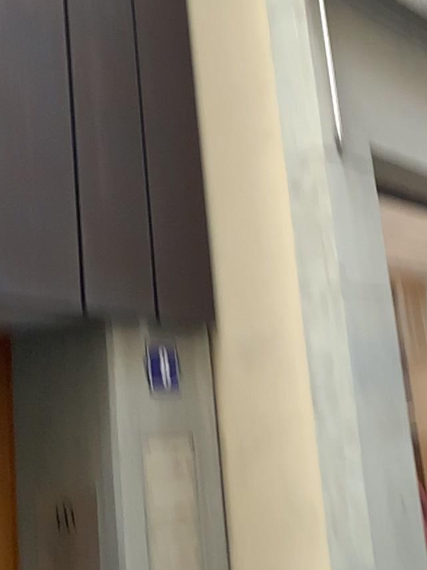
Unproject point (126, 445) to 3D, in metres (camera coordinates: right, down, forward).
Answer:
(-0.28, 0.52, 3.63)

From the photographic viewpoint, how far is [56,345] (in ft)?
12.1

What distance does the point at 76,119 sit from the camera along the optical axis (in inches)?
140

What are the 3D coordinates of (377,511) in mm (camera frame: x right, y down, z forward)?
(575, 784, 3834)

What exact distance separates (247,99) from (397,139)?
2.37 ft

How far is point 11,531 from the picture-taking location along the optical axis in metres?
3.67

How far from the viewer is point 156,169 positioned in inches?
156

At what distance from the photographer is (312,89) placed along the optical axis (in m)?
4.13

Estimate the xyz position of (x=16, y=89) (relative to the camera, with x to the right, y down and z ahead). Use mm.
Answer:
(-604, -598, 3292)

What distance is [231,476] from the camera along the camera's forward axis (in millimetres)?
4118

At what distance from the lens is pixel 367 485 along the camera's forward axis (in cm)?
387

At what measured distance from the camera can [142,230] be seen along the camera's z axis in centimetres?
382

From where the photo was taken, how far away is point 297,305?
3.98 meters
